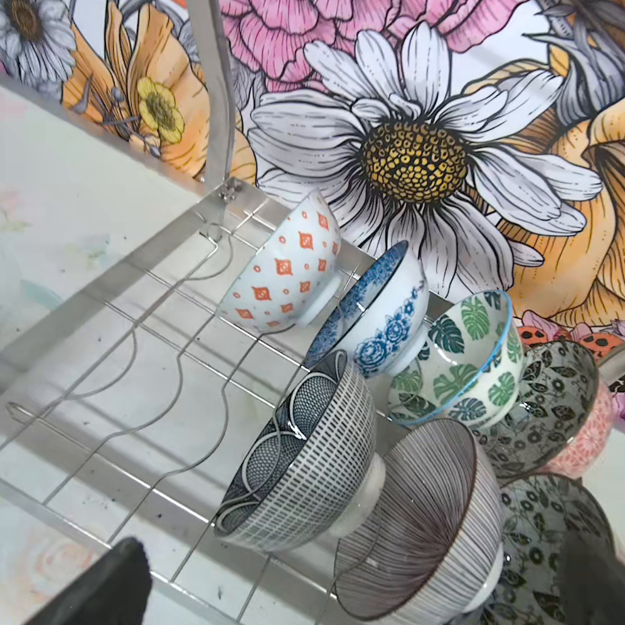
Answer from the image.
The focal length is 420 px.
Q: jaws right of the blue floral bowl seen at (373, 327)? (Y/N)
A: N
Q: How should the grey-green patterned bowl seen at (443, 382) be displaced, using the camera's left/right, up/down and forward/back directions, so that it sits where the blue floral bowl seen at (373, 327) is?
A: left: 7cm / up: 5cm / back: 10cm
